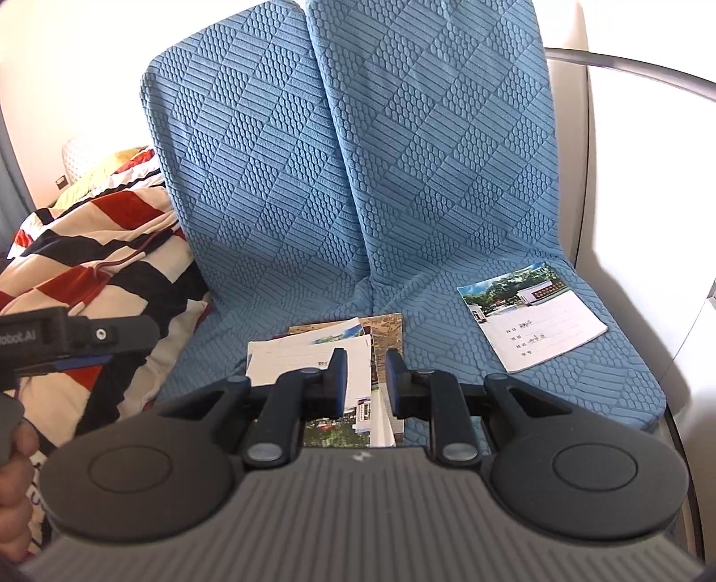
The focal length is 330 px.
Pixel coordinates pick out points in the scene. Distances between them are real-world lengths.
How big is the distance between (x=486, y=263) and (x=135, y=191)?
786 millimetres

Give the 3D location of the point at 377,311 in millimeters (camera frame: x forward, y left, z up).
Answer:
(545, -25, -41)

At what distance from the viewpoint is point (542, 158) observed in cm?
44.3

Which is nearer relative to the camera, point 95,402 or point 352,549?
point 352,549

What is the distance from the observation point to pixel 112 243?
0.56 m

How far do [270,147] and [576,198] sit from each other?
1.856ft

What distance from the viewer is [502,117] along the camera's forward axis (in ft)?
1.38

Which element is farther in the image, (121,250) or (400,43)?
(121,250)

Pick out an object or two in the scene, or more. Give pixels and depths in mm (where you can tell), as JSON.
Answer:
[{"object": "thin dark curved metal rail", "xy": [626, 67]}, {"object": "blue quilted seat cover", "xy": [313, 201], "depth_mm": 527}, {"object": "cream padded armrest", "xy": [577, 147], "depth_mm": 476}, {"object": "blue quilted fabric cover", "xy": [402, 179], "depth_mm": 500}]

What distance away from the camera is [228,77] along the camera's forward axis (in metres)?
0.42

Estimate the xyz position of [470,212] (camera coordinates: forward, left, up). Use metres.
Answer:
(0.521, -0.177, 0.122)

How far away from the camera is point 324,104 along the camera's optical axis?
43.9cm

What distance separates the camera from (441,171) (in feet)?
1.61

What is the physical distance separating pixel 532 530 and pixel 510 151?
52.1 centimetres

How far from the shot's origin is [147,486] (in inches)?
1.62

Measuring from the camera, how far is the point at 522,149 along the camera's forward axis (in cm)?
44.4

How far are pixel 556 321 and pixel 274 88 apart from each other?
538mm

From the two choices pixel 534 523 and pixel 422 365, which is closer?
pixel 534 523
